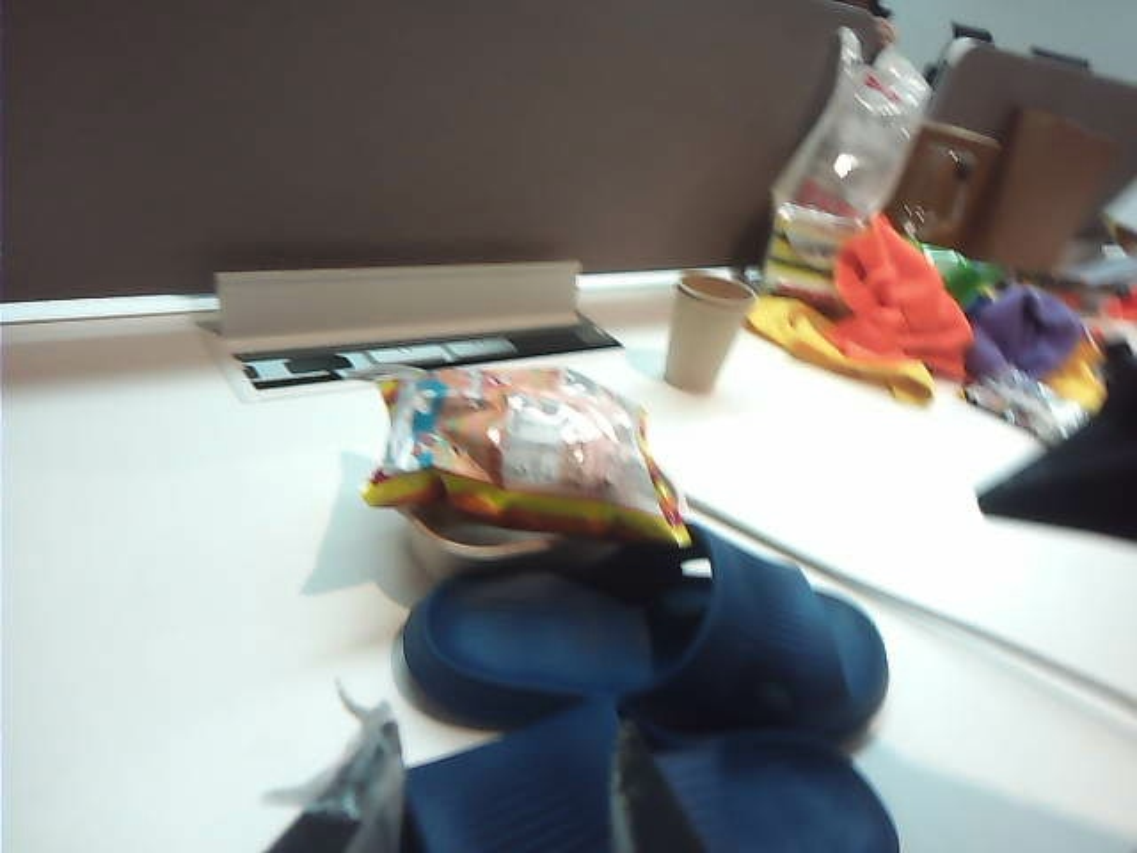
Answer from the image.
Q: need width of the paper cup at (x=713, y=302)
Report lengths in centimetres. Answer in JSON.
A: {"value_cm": 6.0}
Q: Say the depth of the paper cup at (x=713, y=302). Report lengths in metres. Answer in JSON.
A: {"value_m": 0.724}
